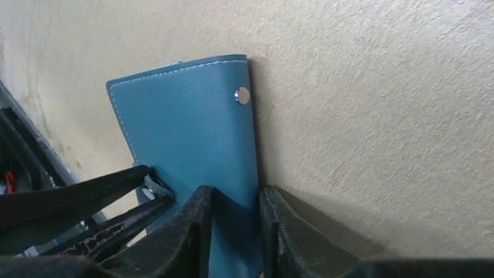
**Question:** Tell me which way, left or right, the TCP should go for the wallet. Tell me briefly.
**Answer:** Looks like left.

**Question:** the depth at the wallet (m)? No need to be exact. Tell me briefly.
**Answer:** Estimated at 0.15 m.

